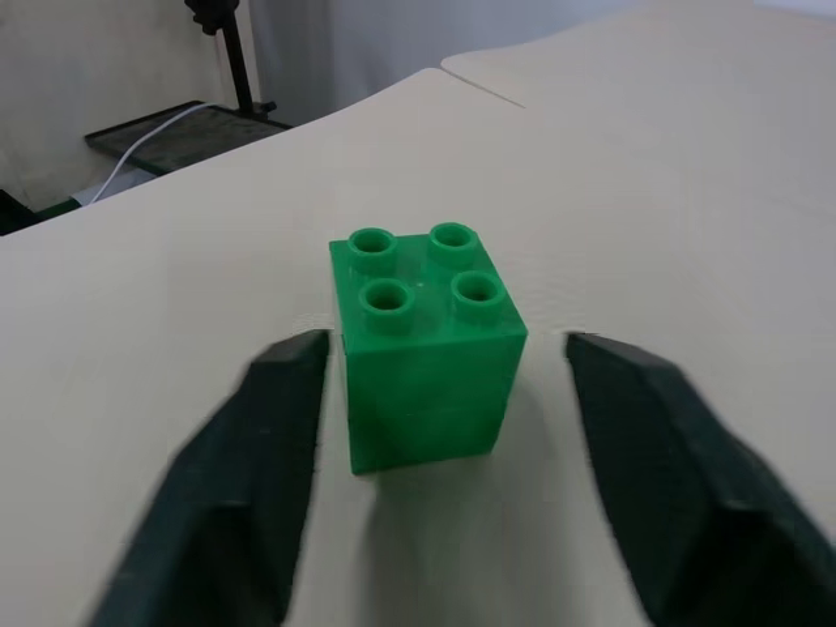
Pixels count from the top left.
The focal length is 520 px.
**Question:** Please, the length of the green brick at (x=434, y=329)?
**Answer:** 2.1 in

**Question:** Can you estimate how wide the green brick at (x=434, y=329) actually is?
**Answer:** 1.3 in

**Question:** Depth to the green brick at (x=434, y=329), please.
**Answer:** 3.8 in

